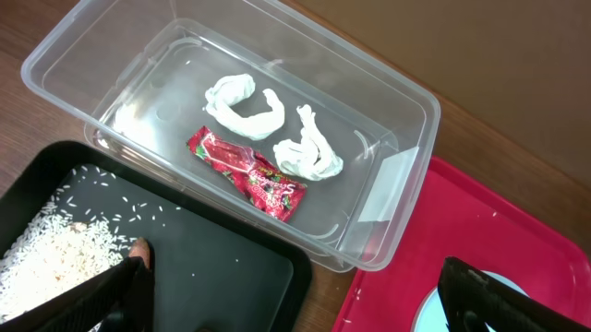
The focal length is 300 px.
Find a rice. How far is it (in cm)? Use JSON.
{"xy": [62, 252], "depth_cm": 27.6}
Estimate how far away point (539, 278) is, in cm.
38.4
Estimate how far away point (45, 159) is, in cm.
26.5
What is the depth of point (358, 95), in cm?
34.4
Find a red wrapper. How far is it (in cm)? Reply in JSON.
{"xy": [273, 193], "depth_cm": 32.2}
